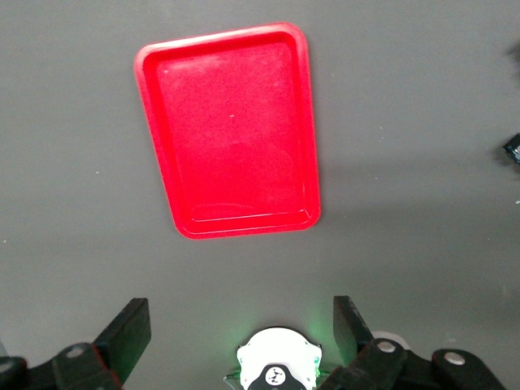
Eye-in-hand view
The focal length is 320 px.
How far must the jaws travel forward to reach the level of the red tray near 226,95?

approx. 37.1 cm

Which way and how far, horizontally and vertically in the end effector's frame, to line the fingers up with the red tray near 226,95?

left: 5.0 cm, up: 20.0 cm

